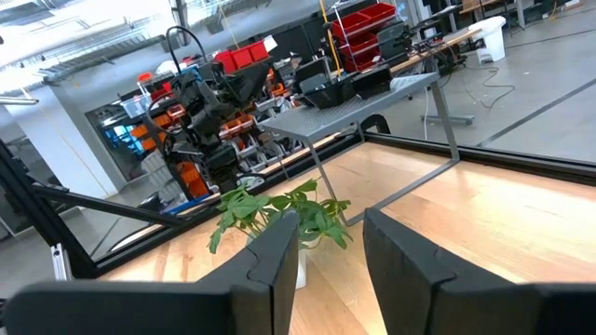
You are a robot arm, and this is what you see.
Point (543, 88) has a depth from the camera of 2.75 meters.
From the lens, point (440, 219) is about 0.39 meters away.
Seen from the camera, point (117, 148) lies at a depth of 4.35 meters.
The distance between the camera and point (526, 236) comes out to 0.31 meters.
Point (342, 120) appears at a camera distance of 0.43 meters.
In camera coordinates, point (296, 18) has a depth of 4.20 meters.
